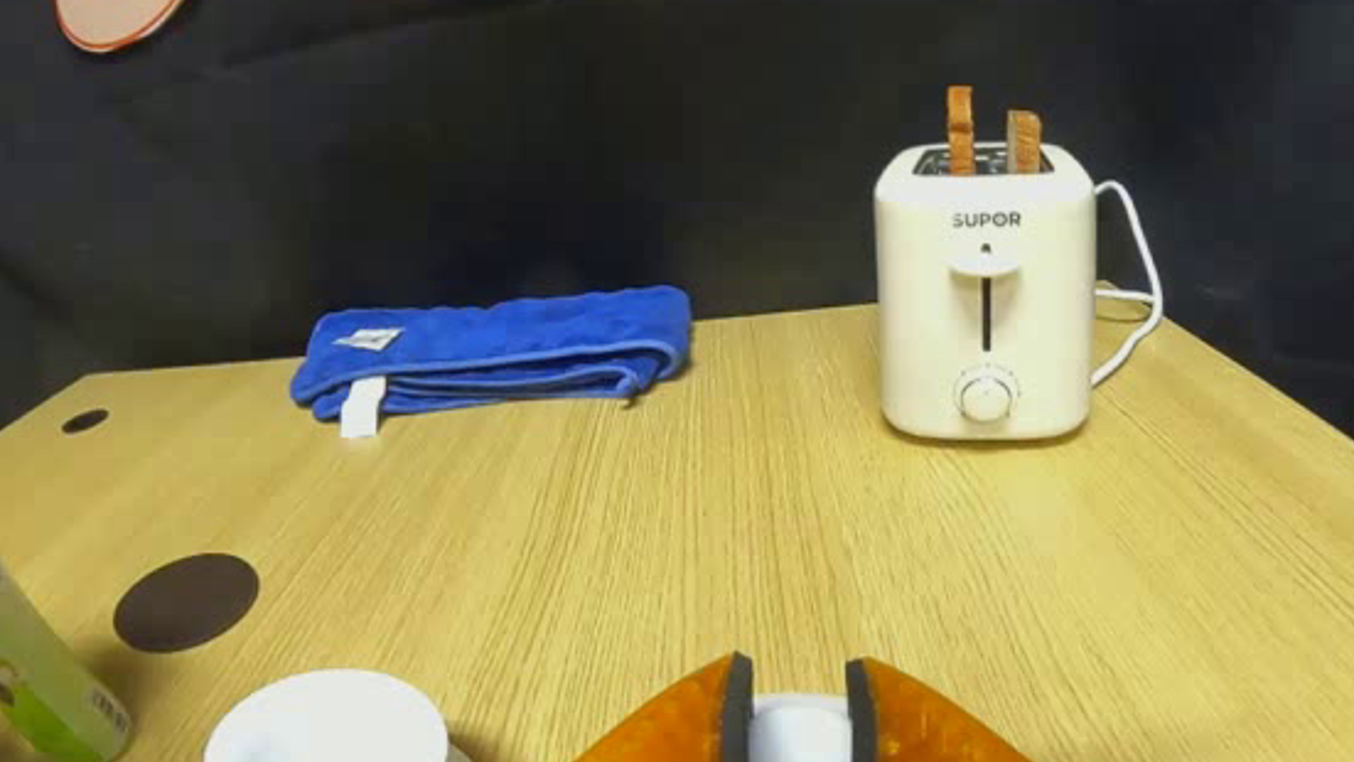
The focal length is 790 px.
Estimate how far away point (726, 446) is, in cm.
46.6
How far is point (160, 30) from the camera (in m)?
0.516
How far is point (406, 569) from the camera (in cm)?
34.9
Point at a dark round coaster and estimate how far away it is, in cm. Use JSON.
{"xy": [175, 610], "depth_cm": 28.8}
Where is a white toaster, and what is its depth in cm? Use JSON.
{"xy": [984, 234], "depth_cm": 38.1}
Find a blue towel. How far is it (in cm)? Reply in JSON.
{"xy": [578, 345], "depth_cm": 56.8}
